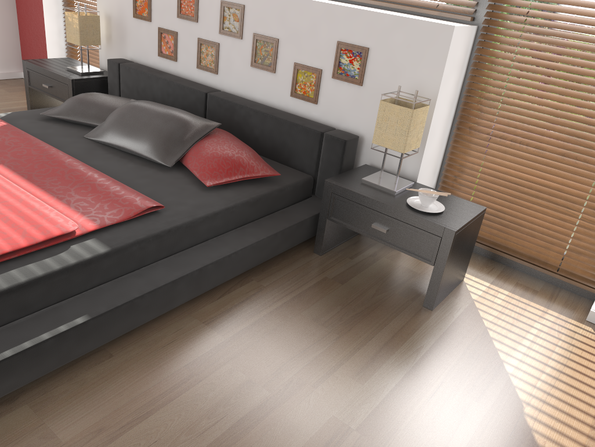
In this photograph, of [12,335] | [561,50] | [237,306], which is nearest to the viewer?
[12,335]

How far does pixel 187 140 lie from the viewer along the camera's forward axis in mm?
2802

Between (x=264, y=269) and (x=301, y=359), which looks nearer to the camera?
(x=301, y=359)

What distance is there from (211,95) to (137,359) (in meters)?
1.90

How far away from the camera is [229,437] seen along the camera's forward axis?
1.64 meters

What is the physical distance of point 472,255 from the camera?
2.97 meters

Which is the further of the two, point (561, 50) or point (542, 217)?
point (542, 217)

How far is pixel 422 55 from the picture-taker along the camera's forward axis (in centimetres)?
255

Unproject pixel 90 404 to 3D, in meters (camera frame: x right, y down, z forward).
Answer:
(-0.68, 0.59, 1.69)

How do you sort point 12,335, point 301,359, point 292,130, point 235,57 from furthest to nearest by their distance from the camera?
point 235,57 > point 292,130 > point 301,359 > point 12,335

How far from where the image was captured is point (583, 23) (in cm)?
233

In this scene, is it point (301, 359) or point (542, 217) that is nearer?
point (301, 359)

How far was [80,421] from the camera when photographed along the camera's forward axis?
1624 millimetres

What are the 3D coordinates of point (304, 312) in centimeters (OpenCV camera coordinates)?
(3, 39, 228)

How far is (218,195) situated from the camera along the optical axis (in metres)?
2.53

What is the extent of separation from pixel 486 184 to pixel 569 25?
0.86 m

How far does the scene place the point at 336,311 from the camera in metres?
2.32

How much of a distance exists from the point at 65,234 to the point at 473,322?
1.80 meters

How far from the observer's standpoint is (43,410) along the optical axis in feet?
5.39

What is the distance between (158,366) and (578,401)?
1.61 metres

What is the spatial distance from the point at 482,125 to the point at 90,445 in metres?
2.32

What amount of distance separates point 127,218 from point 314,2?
160 cm

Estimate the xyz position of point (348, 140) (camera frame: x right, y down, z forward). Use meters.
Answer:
(0.27, -0.44, 2.76)
